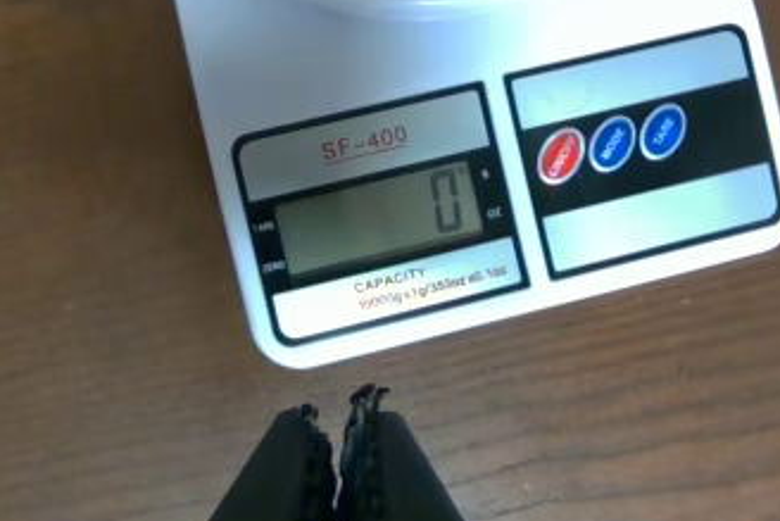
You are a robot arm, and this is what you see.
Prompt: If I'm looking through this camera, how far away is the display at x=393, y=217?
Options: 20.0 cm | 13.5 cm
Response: 20.0 cm

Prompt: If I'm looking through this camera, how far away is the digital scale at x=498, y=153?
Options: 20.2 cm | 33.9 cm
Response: 20.2 cm

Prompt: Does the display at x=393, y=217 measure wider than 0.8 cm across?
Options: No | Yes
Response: Yes

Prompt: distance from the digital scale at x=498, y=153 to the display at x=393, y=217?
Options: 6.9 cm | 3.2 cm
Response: 3.2 cm

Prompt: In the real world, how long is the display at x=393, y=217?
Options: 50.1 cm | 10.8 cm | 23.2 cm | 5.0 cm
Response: 5.0 cm

